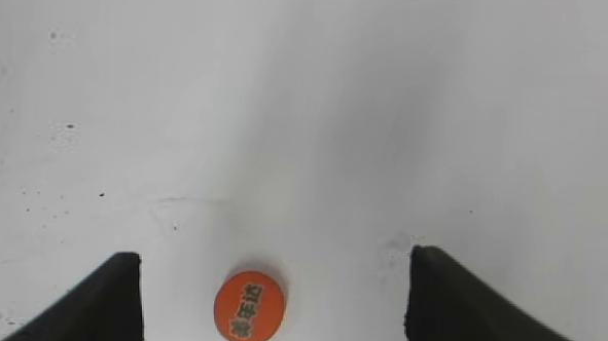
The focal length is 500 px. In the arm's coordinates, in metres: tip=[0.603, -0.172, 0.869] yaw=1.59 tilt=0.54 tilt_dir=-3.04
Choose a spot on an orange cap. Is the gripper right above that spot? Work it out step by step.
Orange cap: pixel (250, 302)
Where the gripper would land: (283, 266)
Gap right in the image ≈ -0.013 m
Gap up in the image ≈ -0.014 m
Image right, in the arm's axes = (cos(yaw), sin(yaw)) = (cos(1.59), sin(1.59)) = (-0.019, 1.000)
Image up, in the arm's axes = (-sin(yaw), cos(yaw)) = (-1.000, -0.019)
Move = gap right × image right + gap up × image up = -0.013 × (-0.019, 1.000) + (-0.014) × (-1.000, -0.019) = (0.014, -0.013) m
New position = tip + move = (0.603, -0.172) + (0.014, -0.013) = (0.617, -0.185) m
Length of the move = √(0.014² + (-0.013)²) = 0.019 m
Lined up (within 0.02 m)? 0.019 < 0.02, so yes
